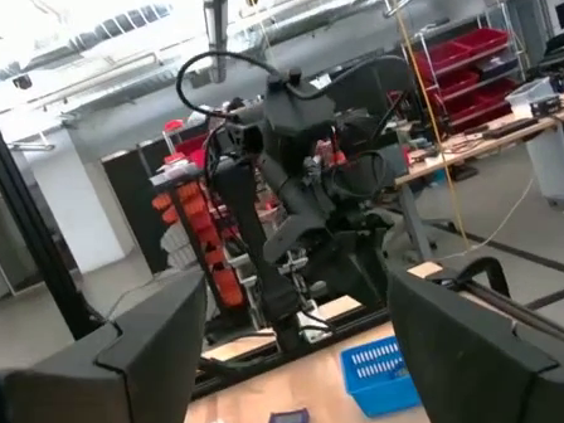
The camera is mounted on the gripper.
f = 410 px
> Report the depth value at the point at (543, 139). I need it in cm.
300.4 centimeters
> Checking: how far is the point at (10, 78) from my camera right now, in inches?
144.2 inches
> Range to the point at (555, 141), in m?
2.932 meters
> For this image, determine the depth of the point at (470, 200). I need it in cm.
394.8 centimeters
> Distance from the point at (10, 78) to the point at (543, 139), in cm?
454.1 centimeters
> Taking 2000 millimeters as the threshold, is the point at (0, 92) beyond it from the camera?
yes
